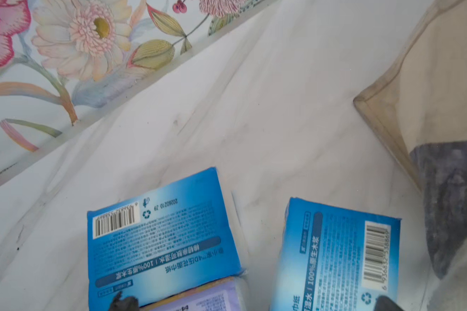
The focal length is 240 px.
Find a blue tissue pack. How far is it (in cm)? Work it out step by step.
Location: (162, 245)
Endpoints: (140, 195), (173, 294)
Size in pixels = sqrt((173 - 140)^2 + (294 - 195)^2) = 104 px
Actual size ≈ 8.7 cm
Depth = focal length * actual size / size in pixels = 240 * 8.7 / 104 = 20.1 cm
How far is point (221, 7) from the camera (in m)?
0.375
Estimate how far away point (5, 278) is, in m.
0.286
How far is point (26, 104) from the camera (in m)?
0.317
